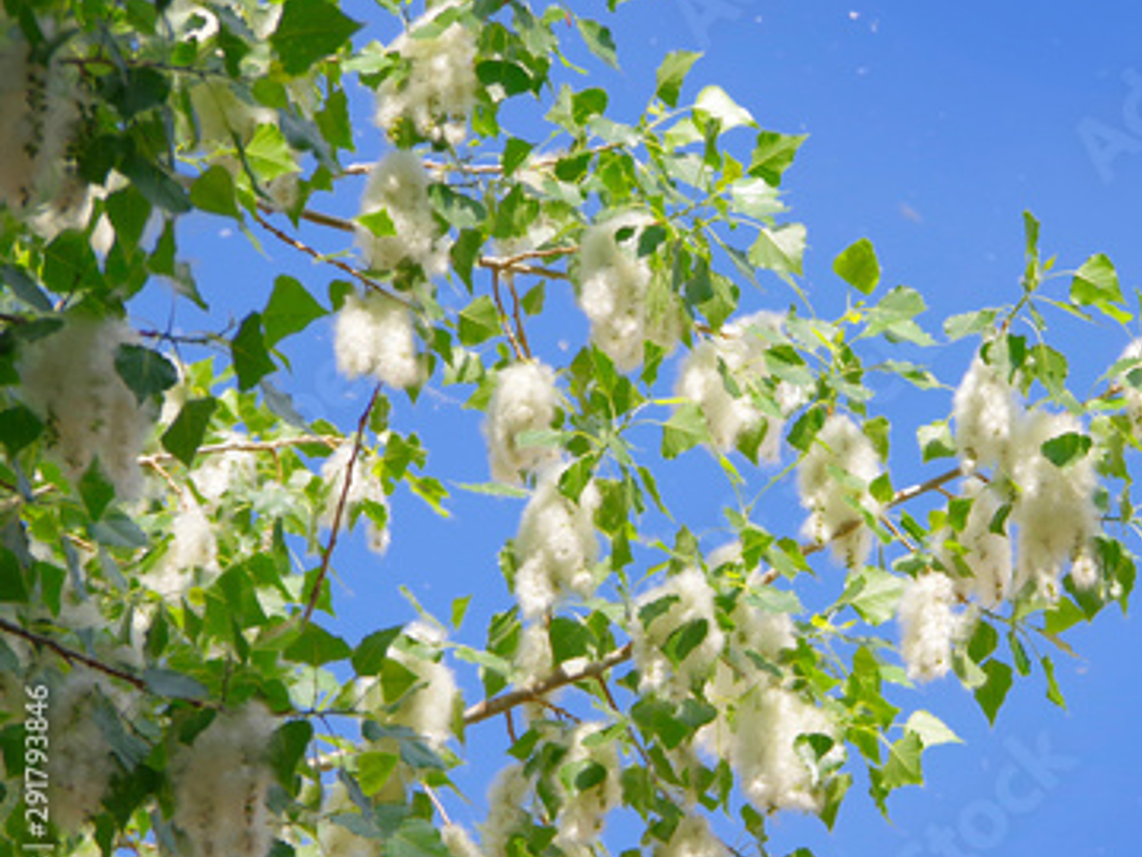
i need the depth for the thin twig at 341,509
about 129.3cm
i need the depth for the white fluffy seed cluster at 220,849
about 118.9cm
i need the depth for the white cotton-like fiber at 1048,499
about 145.1cm
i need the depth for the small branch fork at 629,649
about 155.5cm
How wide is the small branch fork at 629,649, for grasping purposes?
about 0.8cm
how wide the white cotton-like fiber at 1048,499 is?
about 4.5cm
